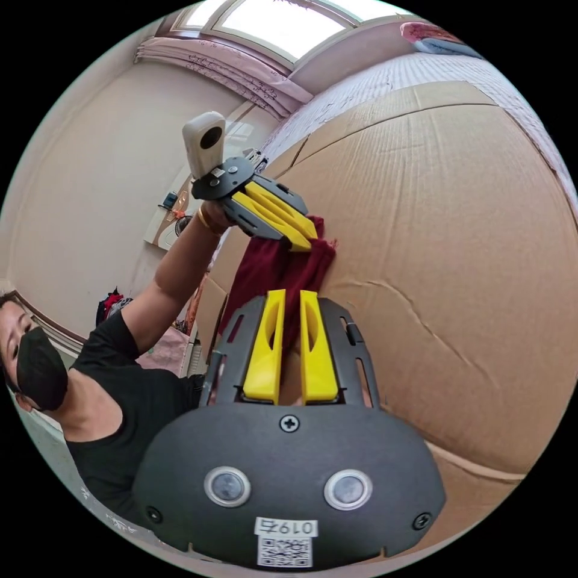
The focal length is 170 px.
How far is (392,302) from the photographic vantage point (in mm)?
176

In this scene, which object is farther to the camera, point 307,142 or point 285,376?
point 307,142

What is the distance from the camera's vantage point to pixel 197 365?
1548 millimetres

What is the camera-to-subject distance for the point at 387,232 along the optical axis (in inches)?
8.22

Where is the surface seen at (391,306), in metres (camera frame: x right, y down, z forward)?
(0.117, 0.015, 0.177)

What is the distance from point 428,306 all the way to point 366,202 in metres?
0.21

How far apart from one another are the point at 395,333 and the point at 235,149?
8.752 ft

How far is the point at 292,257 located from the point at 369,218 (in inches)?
5.93

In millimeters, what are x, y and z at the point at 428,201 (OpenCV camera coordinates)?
(189, -124, 165)

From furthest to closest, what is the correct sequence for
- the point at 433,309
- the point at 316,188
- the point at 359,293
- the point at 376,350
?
the point at 316,188, the point at 359,293, the point at 376,350, the point at 433,309

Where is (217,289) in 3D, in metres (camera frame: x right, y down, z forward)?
(-0.376, -0.021, 0.830)

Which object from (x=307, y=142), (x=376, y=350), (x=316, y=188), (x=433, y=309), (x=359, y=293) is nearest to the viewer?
(x=433, y=309)

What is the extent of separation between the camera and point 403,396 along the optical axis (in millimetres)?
129

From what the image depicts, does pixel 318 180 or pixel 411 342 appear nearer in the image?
pixel 411 342

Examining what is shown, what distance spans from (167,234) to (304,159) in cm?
175.3

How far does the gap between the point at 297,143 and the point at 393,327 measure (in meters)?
1.09

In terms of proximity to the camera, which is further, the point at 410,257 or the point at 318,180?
the point at 318,180

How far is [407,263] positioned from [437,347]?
0.10 meters

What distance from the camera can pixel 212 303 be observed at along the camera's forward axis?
82.2 centimetres

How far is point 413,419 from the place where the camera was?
0.359ft

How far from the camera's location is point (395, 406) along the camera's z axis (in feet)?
0.43

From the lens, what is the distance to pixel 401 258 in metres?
0.18

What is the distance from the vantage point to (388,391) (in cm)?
14.3
